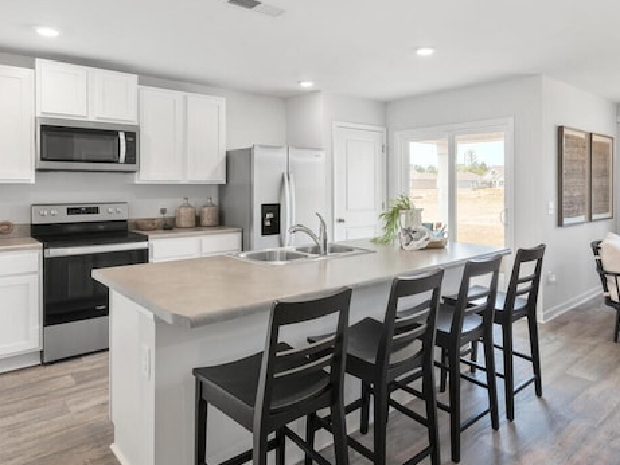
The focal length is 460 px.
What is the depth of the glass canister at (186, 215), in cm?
469.5
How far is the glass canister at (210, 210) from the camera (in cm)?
485.5
